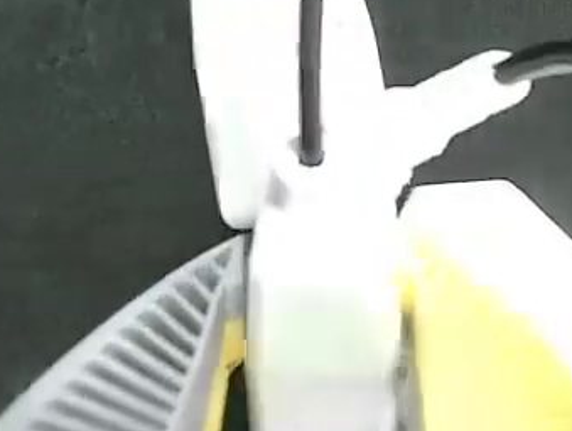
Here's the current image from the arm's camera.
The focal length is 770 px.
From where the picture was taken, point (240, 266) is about 12cm away.
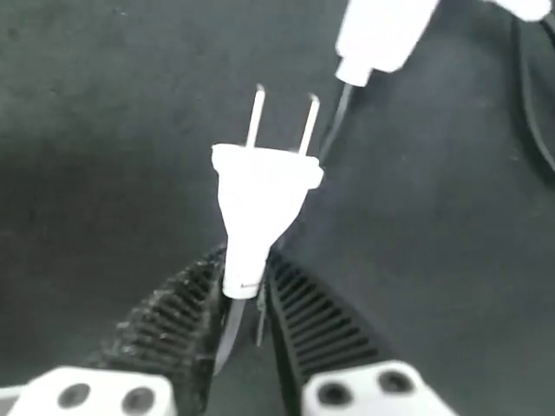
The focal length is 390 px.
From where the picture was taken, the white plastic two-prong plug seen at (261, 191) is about 11cm away.
